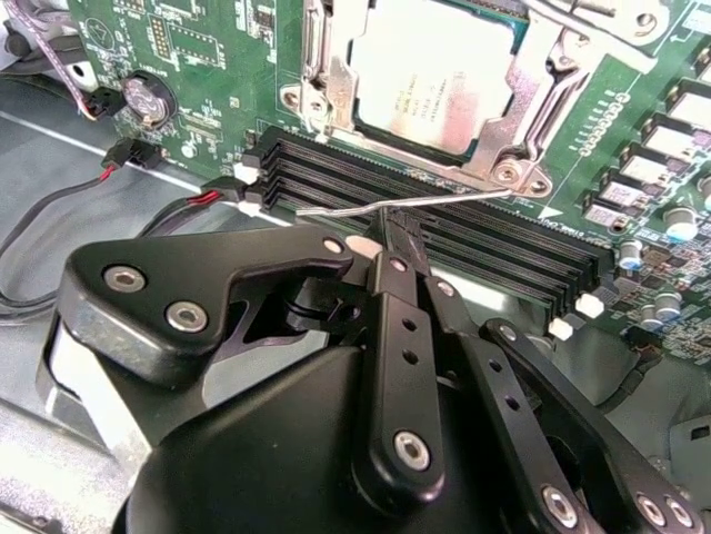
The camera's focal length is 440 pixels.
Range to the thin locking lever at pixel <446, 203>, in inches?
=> 6.7 inches.
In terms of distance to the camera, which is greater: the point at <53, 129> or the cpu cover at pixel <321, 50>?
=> The point at <53, 129>.
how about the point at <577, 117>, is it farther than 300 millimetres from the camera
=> No.
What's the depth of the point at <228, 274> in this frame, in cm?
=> 8.6 centimetres.
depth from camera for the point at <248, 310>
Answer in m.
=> 0.101 metres.
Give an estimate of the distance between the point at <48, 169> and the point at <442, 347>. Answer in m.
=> 0.216 metres.
